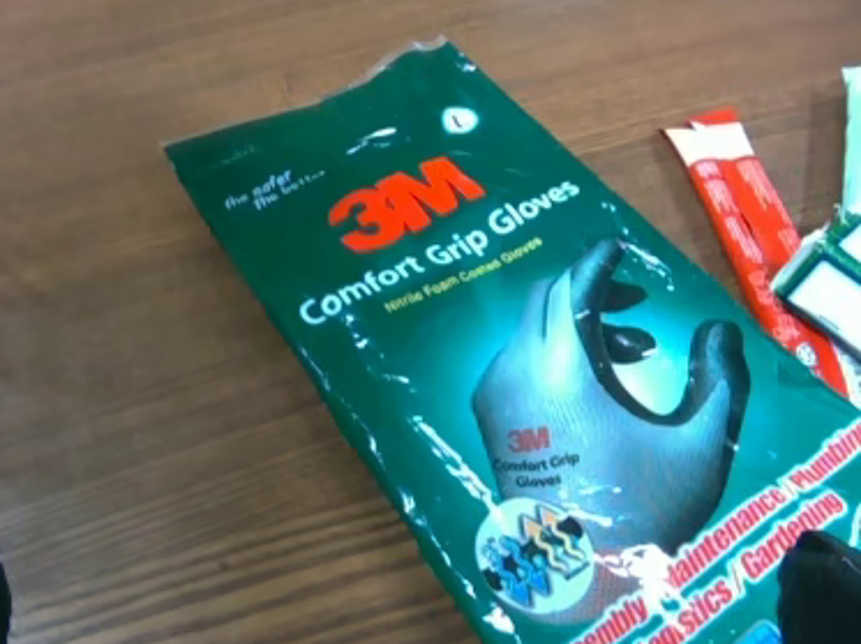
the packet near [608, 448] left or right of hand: Right.
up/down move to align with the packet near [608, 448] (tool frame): Down 0.059 meters.
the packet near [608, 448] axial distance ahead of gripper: 0.106 meters.
